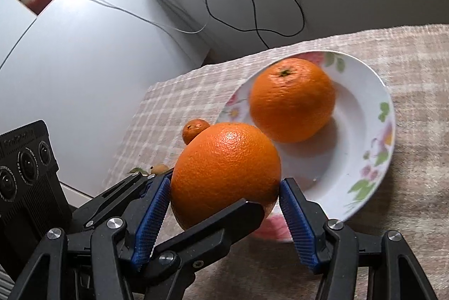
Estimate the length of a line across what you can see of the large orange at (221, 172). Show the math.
Physical span ≈ 6.0 cm
Endpoints: (171, 181), (280, 163)
Span in the image = √((280 − 171)² + (181 − 163)²) = 110 px
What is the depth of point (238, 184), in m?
0.101
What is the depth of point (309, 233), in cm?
7.0
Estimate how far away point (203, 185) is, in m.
0.102
